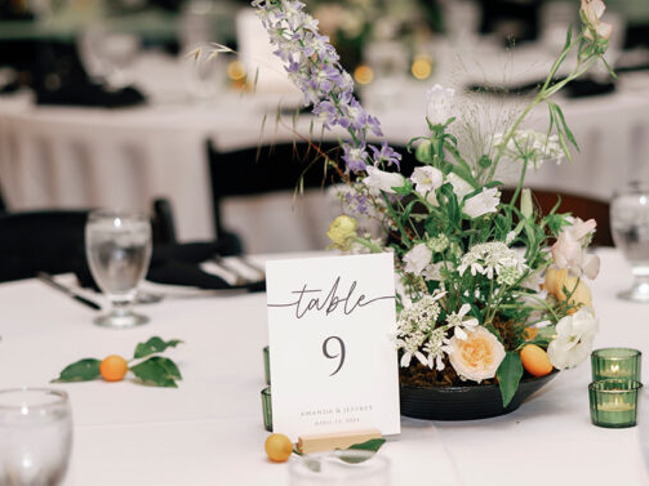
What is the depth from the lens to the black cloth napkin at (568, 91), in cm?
383.2
